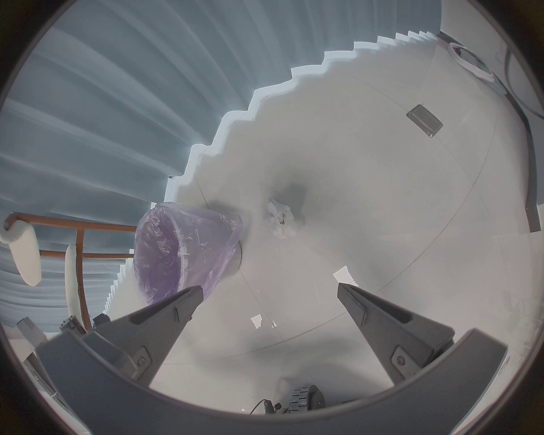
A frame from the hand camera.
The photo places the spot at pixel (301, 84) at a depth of 48.2 centimetres.
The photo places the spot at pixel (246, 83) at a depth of 45.8 centimetres.
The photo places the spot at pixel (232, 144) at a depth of 54.8 centimetres.
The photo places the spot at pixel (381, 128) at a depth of 35.1 centimetres.
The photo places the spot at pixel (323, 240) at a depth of 37.1 centimetres.
